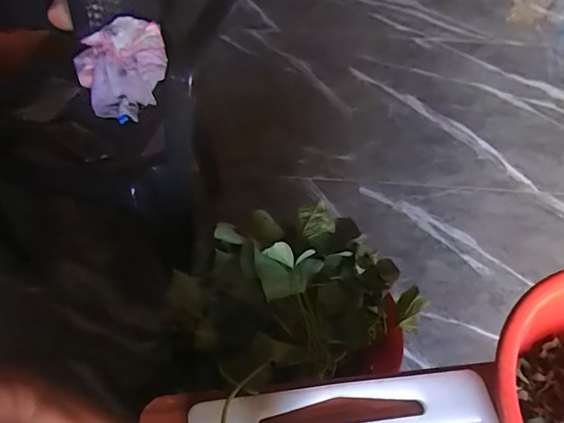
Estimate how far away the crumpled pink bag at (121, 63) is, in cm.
82.9
